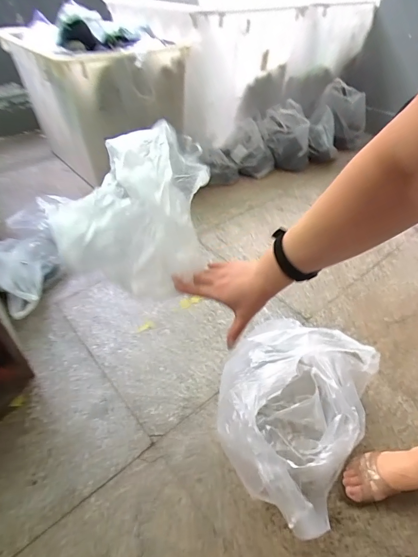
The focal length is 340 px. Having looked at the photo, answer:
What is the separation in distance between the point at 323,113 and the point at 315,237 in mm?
1796

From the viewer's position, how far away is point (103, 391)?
3.051ft

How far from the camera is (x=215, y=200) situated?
5.617 ft

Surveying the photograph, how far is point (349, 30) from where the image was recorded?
7.081 ft

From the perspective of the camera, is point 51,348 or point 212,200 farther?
point 212,200

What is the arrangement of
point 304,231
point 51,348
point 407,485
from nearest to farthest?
point 304,231
point 407,485
point 51,348

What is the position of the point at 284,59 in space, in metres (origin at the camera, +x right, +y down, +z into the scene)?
(0.442, -1.282, 1.971)

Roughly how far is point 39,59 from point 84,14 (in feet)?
0.921

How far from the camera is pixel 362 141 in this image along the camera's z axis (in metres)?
2.221

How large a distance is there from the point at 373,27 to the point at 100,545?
298.9cm

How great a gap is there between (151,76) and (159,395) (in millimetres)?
1382

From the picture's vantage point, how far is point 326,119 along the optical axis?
73.89 inches

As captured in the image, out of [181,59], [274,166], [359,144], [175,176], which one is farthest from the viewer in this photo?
[359,144]

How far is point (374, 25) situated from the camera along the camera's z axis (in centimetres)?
222.5

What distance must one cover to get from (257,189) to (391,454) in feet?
4.352

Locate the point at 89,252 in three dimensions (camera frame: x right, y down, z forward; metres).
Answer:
(-0.177, -0.039, 0.501)

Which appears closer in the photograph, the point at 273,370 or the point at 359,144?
the point at 273,370

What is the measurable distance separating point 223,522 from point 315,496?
0.206m

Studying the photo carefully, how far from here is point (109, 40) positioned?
5.015 ft

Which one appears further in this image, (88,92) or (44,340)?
(88,92)

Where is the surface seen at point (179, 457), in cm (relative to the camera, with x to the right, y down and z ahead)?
(-7.1, 42.8, 80.9)

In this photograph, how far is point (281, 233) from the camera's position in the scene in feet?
1.557

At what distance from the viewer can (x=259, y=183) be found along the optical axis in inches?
72.07
